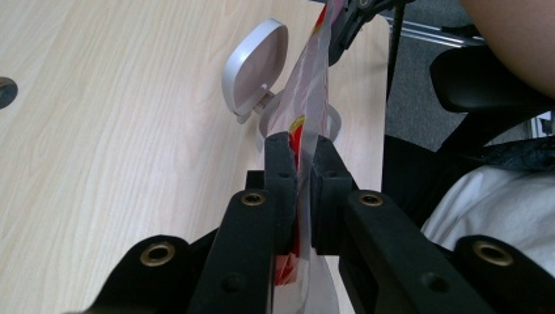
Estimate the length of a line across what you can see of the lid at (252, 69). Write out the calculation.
Physical size ≈ 8.1 cm
Edges: (235, 114), (272, 19)
Size in pixels = sqrt((272 - 235)^2 + (114 - 19)^2) = 102 px
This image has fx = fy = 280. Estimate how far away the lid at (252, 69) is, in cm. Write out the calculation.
Depth = focal length * physical size / size in pixels = 280 * 8.1 / 102 = 22.2 cm
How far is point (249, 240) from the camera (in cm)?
6.2
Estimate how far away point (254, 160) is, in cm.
36.5
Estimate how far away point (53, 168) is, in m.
0.344
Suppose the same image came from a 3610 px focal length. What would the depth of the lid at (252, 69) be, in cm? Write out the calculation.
Depth = focal length * physical size / size in pixels = 3610 * 8.1 / 102 = 286.7 cm
